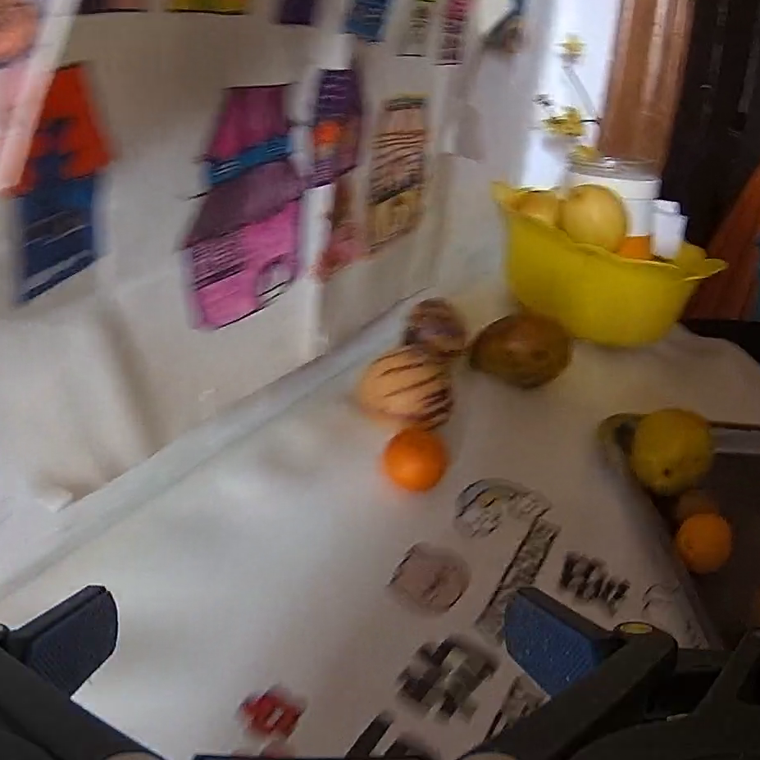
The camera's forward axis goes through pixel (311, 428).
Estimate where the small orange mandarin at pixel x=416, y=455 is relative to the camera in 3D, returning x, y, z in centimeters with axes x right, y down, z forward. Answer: (5.4, 0.5, 30.8)
